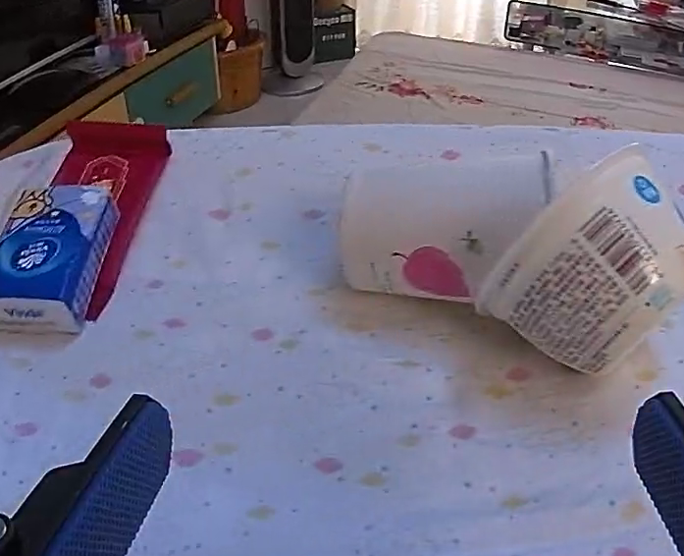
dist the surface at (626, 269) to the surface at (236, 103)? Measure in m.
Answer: I'd say 2.136 meters.
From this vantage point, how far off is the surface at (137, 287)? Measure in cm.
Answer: 27.4 centimeters, roughly.
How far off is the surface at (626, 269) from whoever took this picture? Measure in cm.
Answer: The camera is 17.8 centimeters from the surface at (626, 269).
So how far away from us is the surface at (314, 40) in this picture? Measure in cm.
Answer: I'd say 241.8 centimeters.
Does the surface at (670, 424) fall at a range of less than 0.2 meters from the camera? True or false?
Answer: True.
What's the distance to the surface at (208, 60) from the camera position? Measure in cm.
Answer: Depth: 193.8 centimeters.
